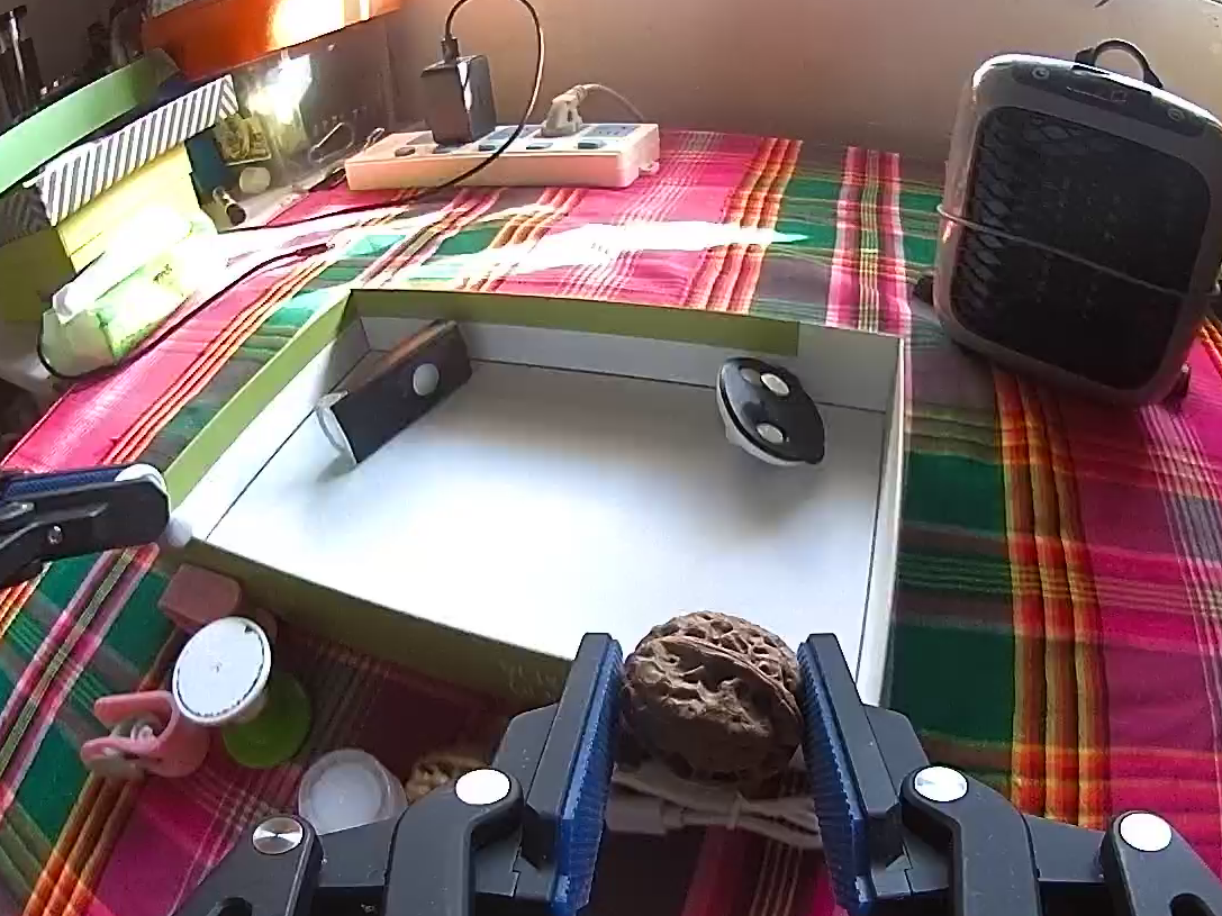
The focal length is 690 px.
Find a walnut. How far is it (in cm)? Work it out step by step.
Position in the image: (708, 682)
Edges: (624, 696), (796, 696)
Size in the image = 796 - 624 = 172 px
Real size ~ 2.7 cm
Distance from the camera = focal length * real size / size in the image = 690 * 2.7 / 172 = 10.8 cm
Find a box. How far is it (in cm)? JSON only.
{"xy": [578, 490], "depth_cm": 23.2}
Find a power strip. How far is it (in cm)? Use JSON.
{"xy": [603, 155], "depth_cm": 42.3}
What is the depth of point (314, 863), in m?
0.06
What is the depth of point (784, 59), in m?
0.51
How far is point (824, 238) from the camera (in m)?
0.37
